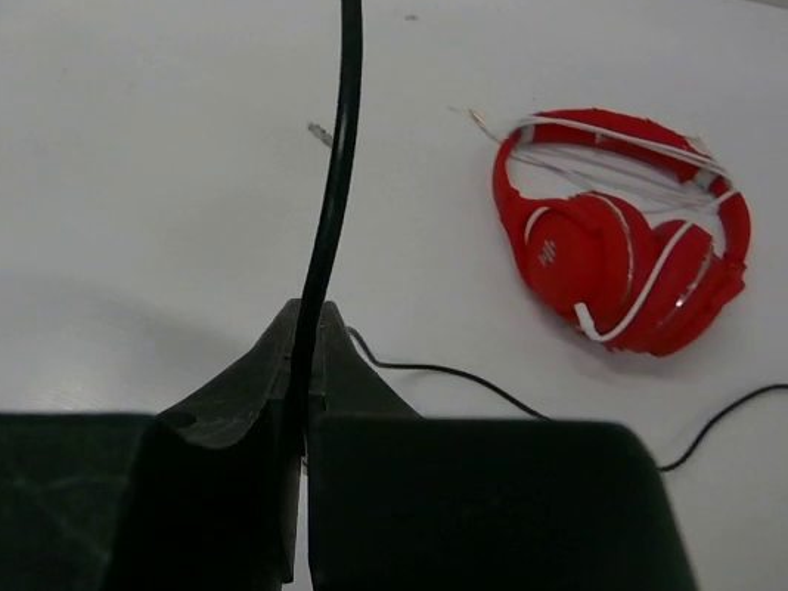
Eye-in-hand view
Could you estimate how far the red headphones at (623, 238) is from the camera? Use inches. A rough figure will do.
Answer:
Close to 13 in.
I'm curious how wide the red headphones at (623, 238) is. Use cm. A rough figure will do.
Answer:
roughly 19 cm
